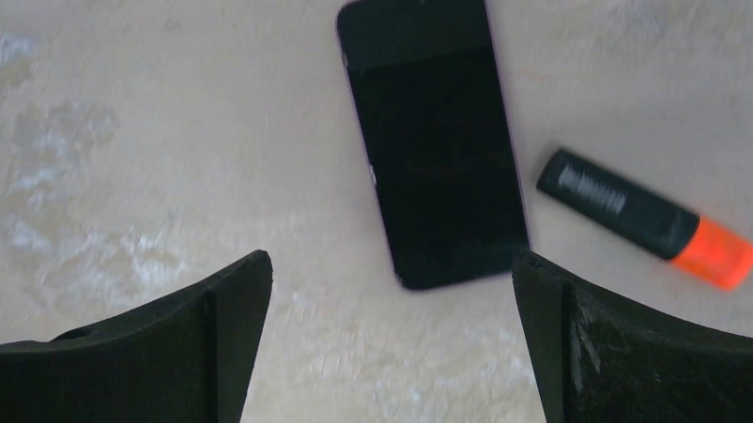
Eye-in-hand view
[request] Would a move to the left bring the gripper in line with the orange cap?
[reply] no
